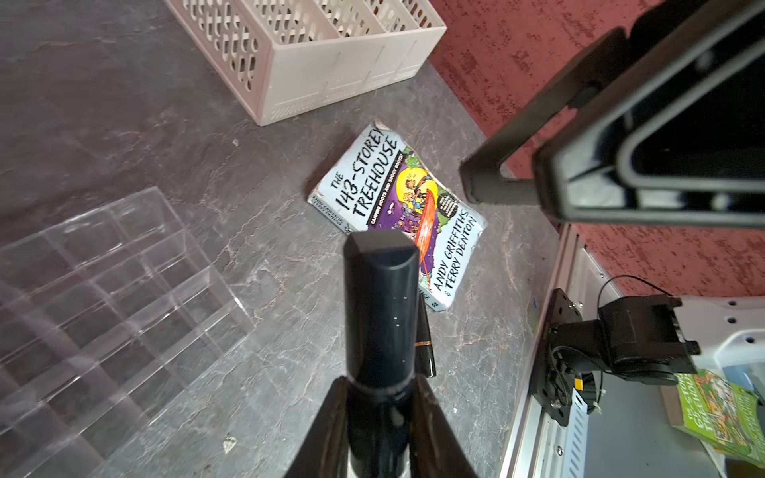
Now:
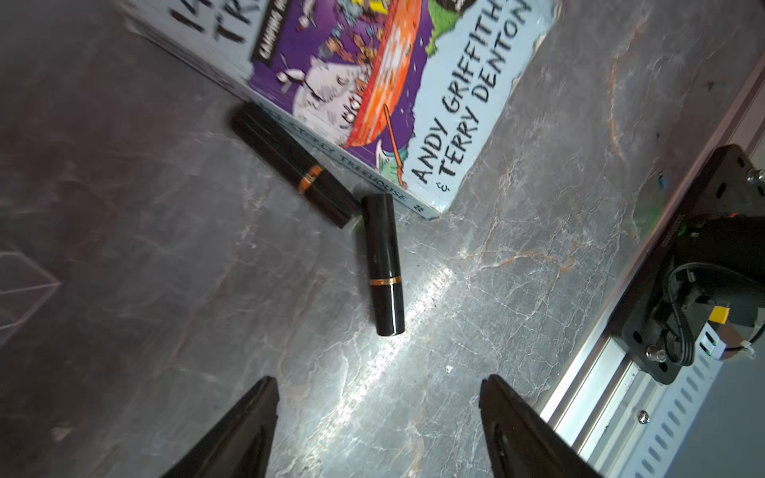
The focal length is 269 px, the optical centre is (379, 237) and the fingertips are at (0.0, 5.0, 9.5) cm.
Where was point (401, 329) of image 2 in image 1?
[434, 374]
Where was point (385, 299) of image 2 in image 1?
[426, 354]
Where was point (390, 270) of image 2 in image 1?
[426, 336]
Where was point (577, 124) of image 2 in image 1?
[494, 270]
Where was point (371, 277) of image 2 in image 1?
[417, 340]
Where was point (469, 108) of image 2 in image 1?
[456, 257]
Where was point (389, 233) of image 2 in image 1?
[425, 315]
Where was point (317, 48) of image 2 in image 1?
[394, 223]
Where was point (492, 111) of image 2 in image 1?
[465, 260]
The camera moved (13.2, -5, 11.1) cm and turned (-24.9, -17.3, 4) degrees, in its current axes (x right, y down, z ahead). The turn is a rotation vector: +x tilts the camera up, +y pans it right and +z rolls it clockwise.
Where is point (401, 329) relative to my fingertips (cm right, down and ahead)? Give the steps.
Same point in image 1: (434, 374)
Lens distortion: small
Corrected for the turn = (434, 374) rotated by (24.9, 17.3, -4) degrees = (522, 247)
Disparity in x = 522 - 401 = 121 px
Pixels from centre = 522 - 379 = 143 px
Depth = (focal length · move right - pixels from centre · move ahead) / disparity = (269 · 13.2 - 143 · 11.1) / 121 = (3550.8 - 1587.3) / 121 = 1963.5 / 121 = 16.2 cm
Right of the camera ≈ 1.3 cm
Down from the camera ≈ 5.2 cm
Offset = (right, down, depth) - fingertips = (1.3, 5.2, 16.2) - (0.0, 5.0, 9.5) = (1.3, 0.2, 6.7) cm
Would closing now pinch that exact spot? no
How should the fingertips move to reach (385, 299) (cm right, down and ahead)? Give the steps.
Same point in image 1: (426, 354)
Lens distortion: small
Corrected for the turn = (426, 354) rotated by (24.9, 17.3, -4) degrees = (514, 228)
Disparity in x = 514 - 385 = 129 px
Pixels from centre = 514 - 379 = 135 px
Depth = (focal length · move right - pixels from centre · move ahead) / disparity = (269 · 13.2 - 135 · 11.1) / 129 = (3550.8 - 1498.5) / 129 = 2052.3 / 129 = 15.9 cm
Right of the camera ≈ 0.4 cm
Down from the camera ≈ 3.5 cm
Offset = (right, down, depth) - fingertips = (0.4, 3.5, 15.9) - (0.0, 5.0, 9.5) = (0.4, -1.5, 6.4) cm
Would closing now pinch that exact spot? no
